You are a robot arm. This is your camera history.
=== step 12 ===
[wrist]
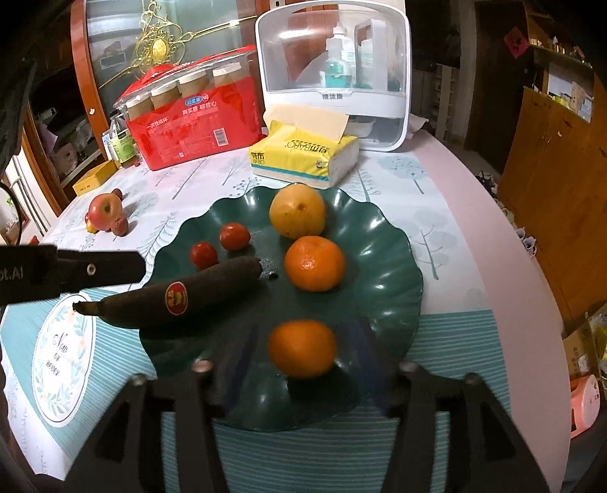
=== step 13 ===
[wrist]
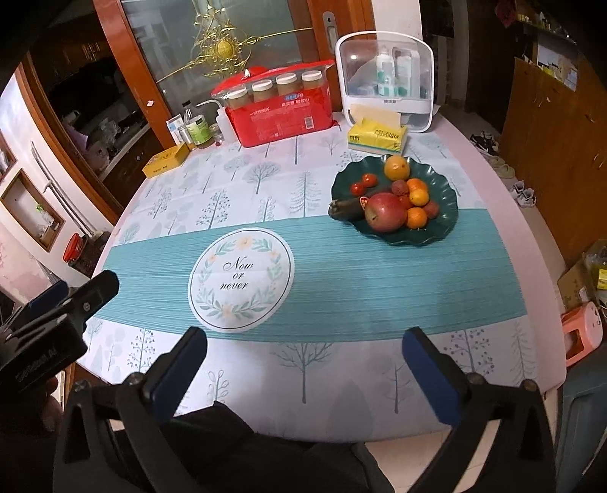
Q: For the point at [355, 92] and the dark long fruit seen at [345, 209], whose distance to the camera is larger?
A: the point at [355, 92]
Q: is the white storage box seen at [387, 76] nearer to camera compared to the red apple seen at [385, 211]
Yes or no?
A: no
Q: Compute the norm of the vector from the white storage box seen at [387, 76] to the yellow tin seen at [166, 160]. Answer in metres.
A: ~0.763 m
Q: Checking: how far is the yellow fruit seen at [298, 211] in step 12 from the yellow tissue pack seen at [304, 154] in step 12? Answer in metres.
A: ~0.115 m
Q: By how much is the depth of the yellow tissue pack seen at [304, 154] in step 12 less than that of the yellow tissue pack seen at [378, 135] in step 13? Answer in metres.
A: 0.194 m
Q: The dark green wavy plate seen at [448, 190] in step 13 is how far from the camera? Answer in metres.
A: ~0.375 m
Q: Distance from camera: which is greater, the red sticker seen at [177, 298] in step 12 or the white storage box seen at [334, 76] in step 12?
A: the white storage box
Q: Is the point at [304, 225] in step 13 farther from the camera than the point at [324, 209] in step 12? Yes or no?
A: yes
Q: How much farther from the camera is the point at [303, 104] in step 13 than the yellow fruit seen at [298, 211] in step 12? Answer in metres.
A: 0.329 m
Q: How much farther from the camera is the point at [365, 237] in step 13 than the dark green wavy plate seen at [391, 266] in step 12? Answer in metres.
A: 0.197 m
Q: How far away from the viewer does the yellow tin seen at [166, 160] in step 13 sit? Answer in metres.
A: ~0.673 m
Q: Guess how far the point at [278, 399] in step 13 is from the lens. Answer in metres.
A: ~0.269 m
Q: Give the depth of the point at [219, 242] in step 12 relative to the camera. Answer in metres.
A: ~0.234 m
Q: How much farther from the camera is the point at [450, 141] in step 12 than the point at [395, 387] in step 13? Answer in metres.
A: 2.031 m
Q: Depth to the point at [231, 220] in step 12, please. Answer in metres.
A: ~0.248 m
